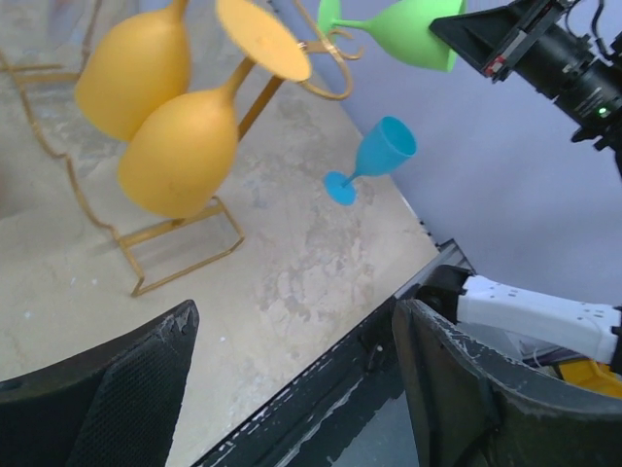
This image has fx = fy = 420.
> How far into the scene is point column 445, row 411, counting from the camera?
0.10m.
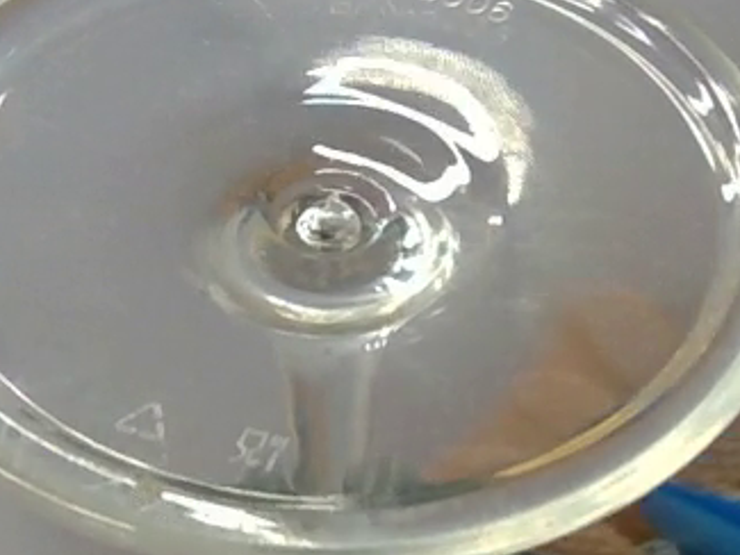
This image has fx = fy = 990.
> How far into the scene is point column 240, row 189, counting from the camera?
0.11m.
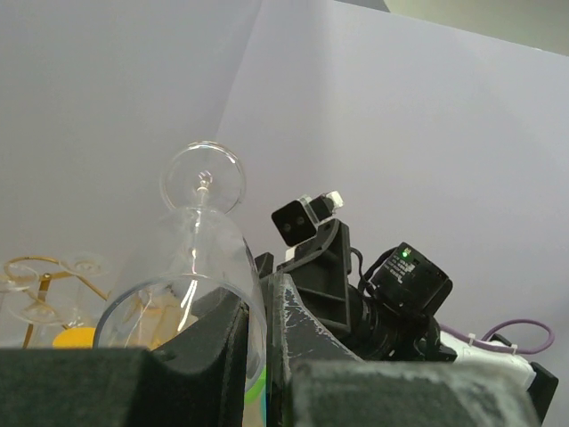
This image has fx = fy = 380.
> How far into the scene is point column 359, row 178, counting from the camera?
0.88m.
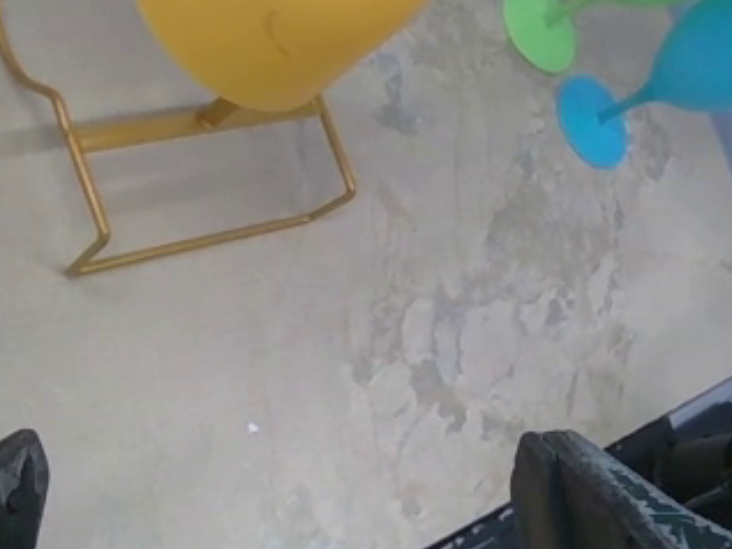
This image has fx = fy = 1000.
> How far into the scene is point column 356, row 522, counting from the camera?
0.53m.
